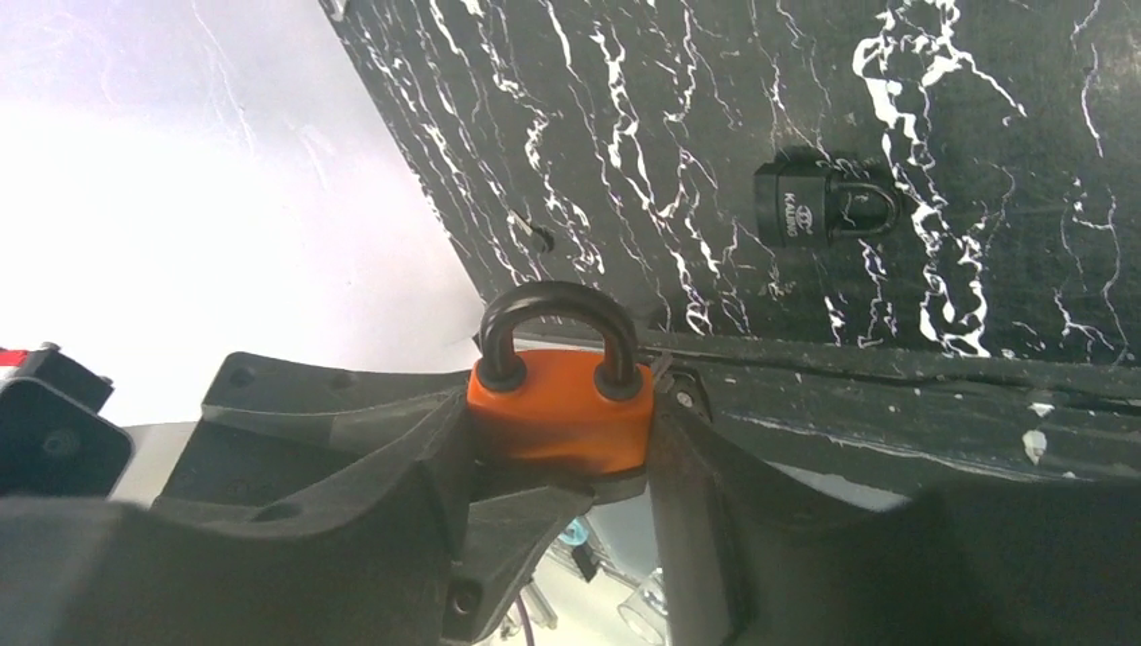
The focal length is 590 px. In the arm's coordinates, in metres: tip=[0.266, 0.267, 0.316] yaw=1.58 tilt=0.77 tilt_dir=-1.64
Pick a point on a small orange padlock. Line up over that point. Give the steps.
Small orange padlock: pixel (559, 411)
Where the gripper would land: (953, 54)
Offset right in the image ≈ 0.013 m (as if seen from straight overhead; perspective puts the point's pixel left of the landing spot)
Offset up in the image ≈ 0.015 m (as if seen from straight overhead; perspective puts the point's pixel below the landing spot)
Image right, in the arm's axes = (cos(yaw), sin(yaw)) = (cos(1.58), sin(1.58)) = (-0.009, 1.000)
Image up, in the arm's axes = (-sin(yaw), cos(yaw)) = (-1.000, -0.009)
Move = offset right × image right + offset up × image up = 0.013 × (-0.009, 1.000) + 0.015 × (-1.000, -0.009) = (-0.015, 0.013) m
New position = tip + move = (0.266, 0.267) + (-0.015, 0.013) = (0.251, 0.280) m
Distance to move = √((-0.015)² + 0.013²) = 0.01985 m
Lined up to begin with (within 0.02 m)? 0.01985 < 0.02, so yes
